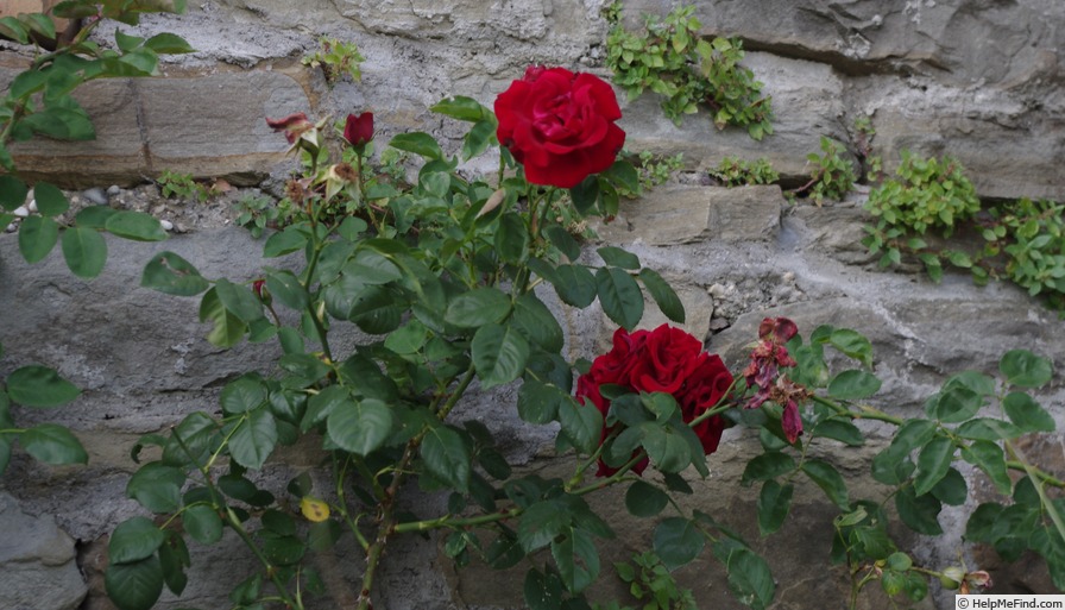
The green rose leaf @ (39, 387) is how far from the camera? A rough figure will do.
3 feet
